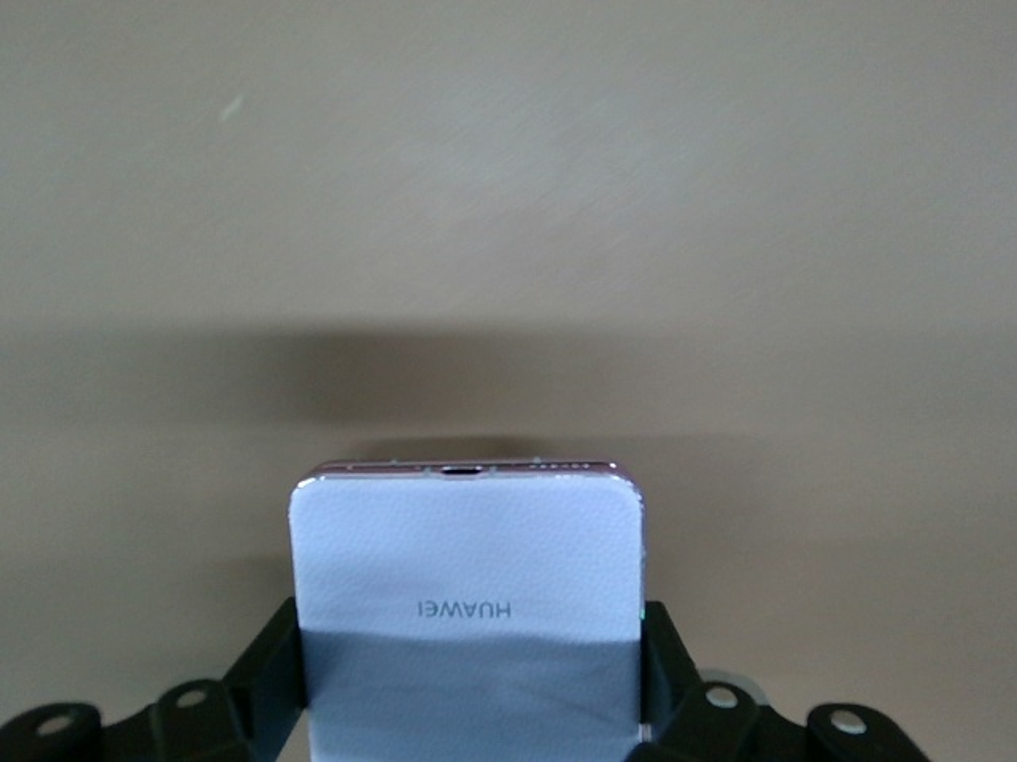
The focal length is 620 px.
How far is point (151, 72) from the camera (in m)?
0.16
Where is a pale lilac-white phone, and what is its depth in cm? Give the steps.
Location: (471, 591)
Opposite edges: (299, 611), (641, 611)
Size in pixels = 641 − 299 = 342 px
Real size ≈ 7.1 cm
Depth = focal length × real size / size in pixels = 620 × 7.1 / 342 = 12.9 cm
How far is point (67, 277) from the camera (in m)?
0.17
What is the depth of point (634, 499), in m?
0.12
